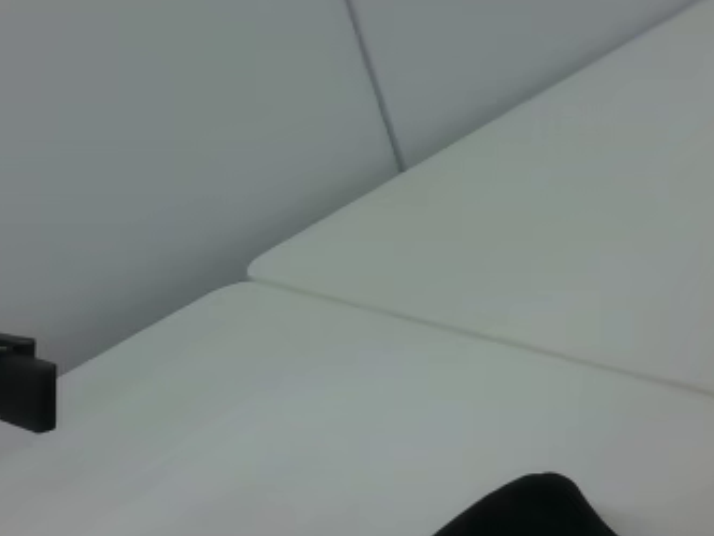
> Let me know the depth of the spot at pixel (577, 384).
Somewhere near 25.4 in.
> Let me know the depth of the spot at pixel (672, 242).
Somewhere near 29.8 in.
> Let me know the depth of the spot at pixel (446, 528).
Somewhere near 20.0 in.
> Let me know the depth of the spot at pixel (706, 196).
Somewhere near 31.5 in.
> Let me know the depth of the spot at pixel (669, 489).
Somewhere near 21.4 in.
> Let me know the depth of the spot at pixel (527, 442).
Somewhere near 24.1 in.
